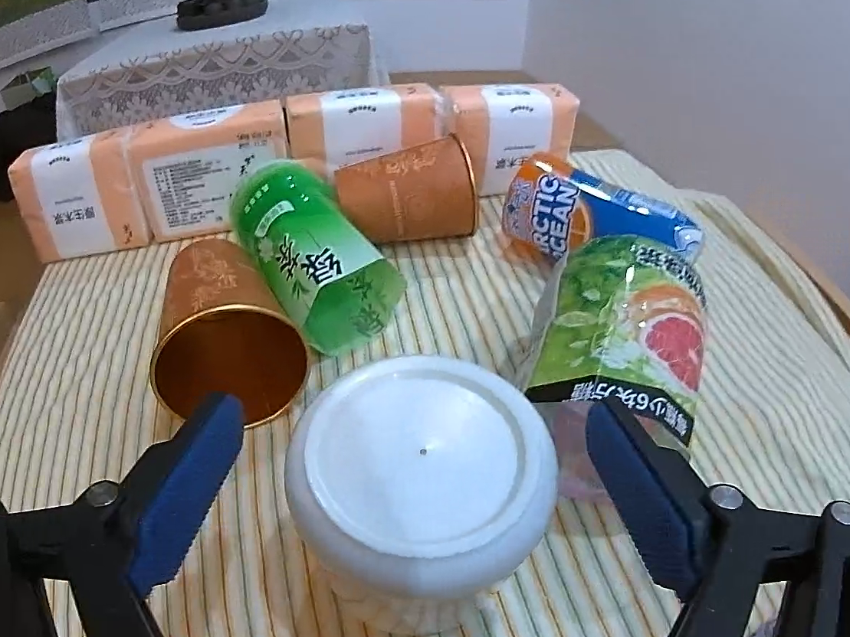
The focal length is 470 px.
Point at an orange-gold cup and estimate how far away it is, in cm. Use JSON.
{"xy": [415, 194], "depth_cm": 29.6}
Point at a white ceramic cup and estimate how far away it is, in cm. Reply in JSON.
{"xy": [419, 468], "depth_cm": 10.7}
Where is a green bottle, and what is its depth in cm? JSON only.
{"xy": [326, 274], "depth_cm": 21.9}
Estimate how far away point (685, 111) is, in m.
1.005
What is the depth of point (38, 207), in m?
0.273
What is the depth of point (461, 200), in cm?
29.8
